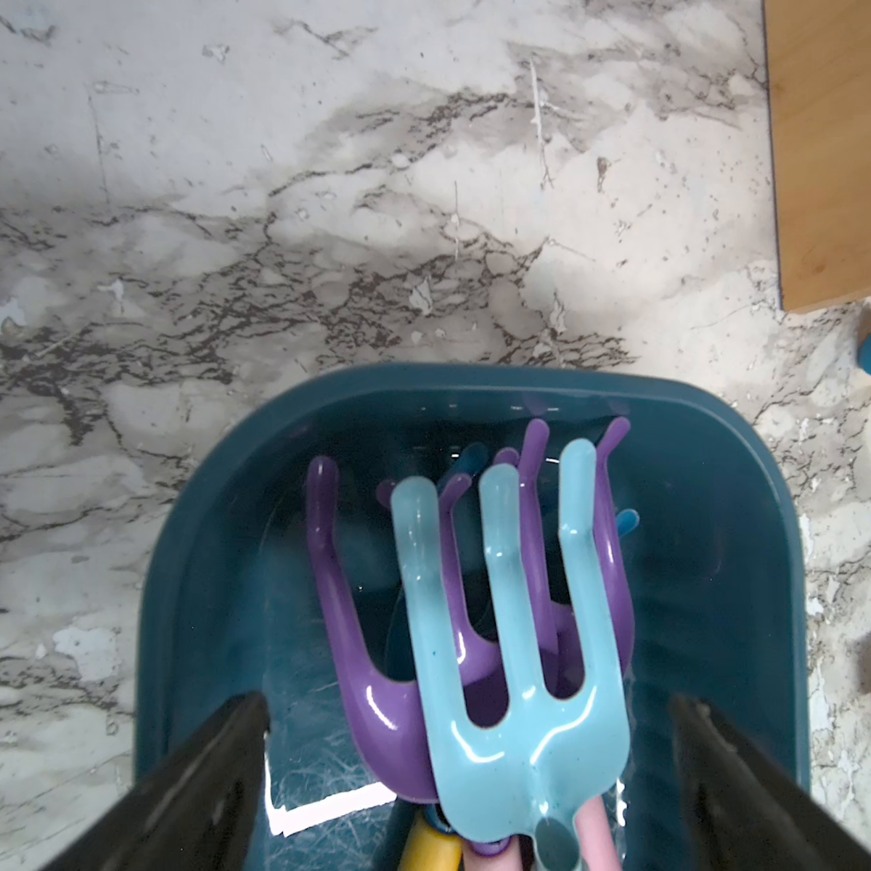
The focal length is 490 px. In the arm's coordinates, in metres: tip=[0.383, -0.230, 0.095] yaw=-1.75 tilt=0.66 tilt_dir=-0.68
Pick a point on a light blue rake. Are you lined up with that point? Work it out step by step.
Light blue rake: at (517, 678)
Where the gripper would land if it went straight down: (435, 684)
Gap right in the picture ~ 0.019 m
Gap up in the picture ~ -0.001 m
Picture right, in the arm's axes = (cos(yaw), sin(yaw)) = (cos(-1.75), sin(-1.75)) = (-0.178, -0.984)
Picture up, in the arm's axes = (-sin(yaw), cos(yaw)) = (0.984, -0.178)
Move = gap right * picture right + gap up * picture up = 0.019 * (-0.178, -0.984) + (-0.001) * (0.984, -0.178) = (-0.004, -0.019) m
New position = tip + move = (0.383, -0.230) + (-0.004, -0.019) = (0.379, -0.249) m
Distance to move = sqrt((-0.004)**2 + (-0.019)**2) = 0.019 m
Lined up (within 0.02 m)? 0.019 < 0.02, so yes
